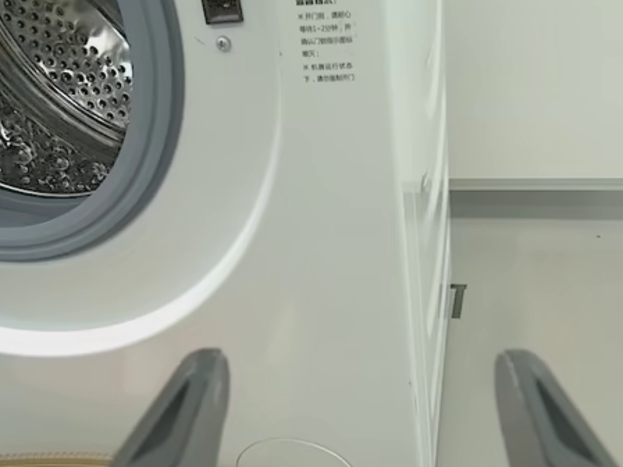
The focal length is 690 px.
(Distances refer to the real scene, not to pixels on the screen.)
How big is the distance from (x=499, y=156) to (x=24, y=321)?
711mm

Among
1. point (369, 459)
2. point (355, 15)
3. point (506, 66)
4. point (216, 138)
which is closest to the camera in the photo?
point (355, 15)

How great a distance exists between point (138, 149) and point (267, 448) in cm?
25.4

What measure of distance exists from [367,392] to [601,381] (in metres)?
0.386

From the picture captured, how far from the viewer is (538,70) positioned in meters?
0.943

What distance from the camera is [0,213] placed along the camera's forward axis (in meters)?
0.538

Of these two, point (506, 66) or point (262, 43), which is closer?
point (262, 43)

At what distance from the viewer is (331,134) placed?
405mm

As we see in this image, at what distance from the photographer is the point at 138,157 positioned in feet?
1.487

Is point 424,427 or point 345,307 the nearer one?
point 345,307

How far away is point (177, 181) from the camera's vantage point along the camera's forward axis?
1.513ft

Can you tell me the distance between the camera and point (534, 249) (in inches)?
40.36

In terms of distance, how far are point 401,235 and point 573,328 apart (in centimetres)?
50.5

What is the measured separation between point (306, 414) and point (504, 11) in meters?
0.628

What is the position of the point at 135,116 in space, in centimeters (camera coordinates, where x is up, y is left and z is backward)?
(7.1, 10.7, -44.1)

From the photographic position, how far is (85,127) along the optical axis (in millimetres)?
863

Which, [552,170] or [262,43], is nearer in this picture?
[262,43]

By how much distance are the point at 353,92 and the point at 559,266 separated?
2.229 ft

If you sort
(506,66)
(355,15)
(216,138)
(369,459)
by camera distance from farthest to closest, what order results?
1. (506,66)
2. (369,459)
3. (216,138)
4. (355,15)

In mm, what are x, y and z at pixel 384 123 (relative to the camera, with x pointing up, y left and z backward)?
(61, -40, -396)

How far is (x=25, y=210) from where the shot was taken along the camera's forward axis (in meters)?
0.537

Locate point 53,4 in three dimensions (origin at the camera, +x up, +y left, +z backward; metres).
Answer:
(0.254, 0.289, -0.831)

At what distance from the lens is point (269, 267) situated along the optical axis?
457 mm
